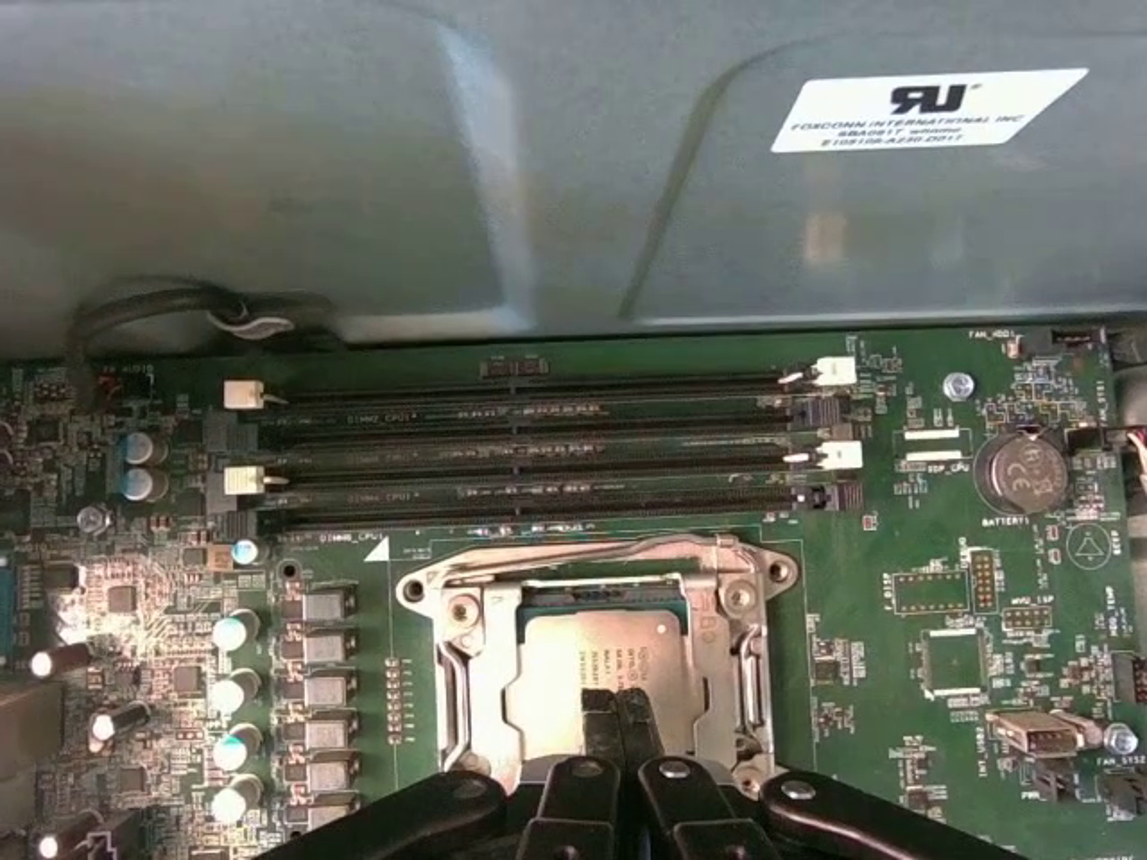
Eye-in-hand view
**Confirm or deny: the round coin battery located at (1018, 468) is wider than 1 centimetre. Write 1 for yes and 0 for no.**
1

**Can you tell me which is farther away, the white label located at (929, 108) or the round coin battery located at (1018, 468)?**
round coin battery

**What distance is there between the round coin battery located at (1018, 468) and the white label located at (929, 108)? (Unit: cm) Just the number.**
13.4

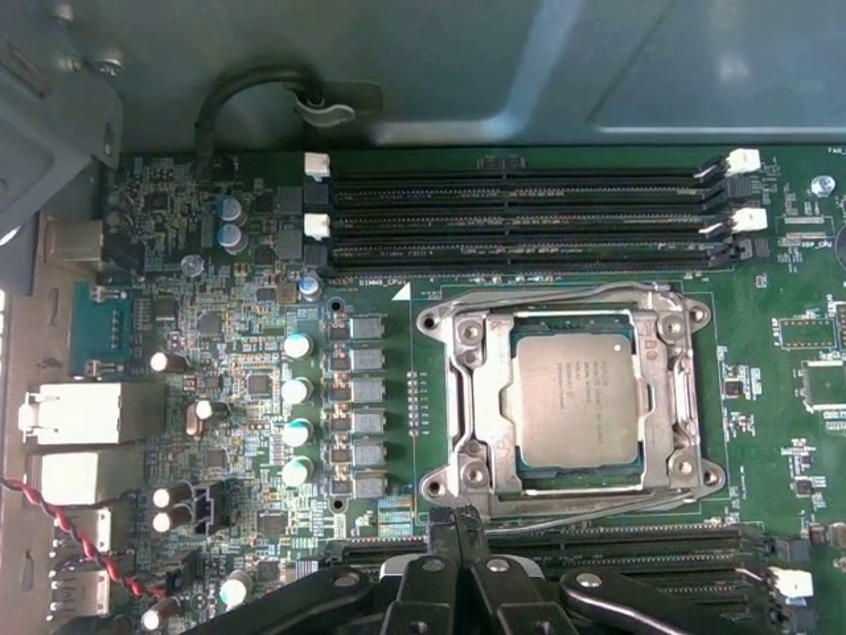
**Confirm or deny: the cpu located at (576, 396) is wider than 3 centimetres. Write 1 for yes and 0 for no.**
1

**What distance is there between the cpu located at (576, 396) and the cover located at (492, 405)? (Unit: cm) Just the number.**
2.8

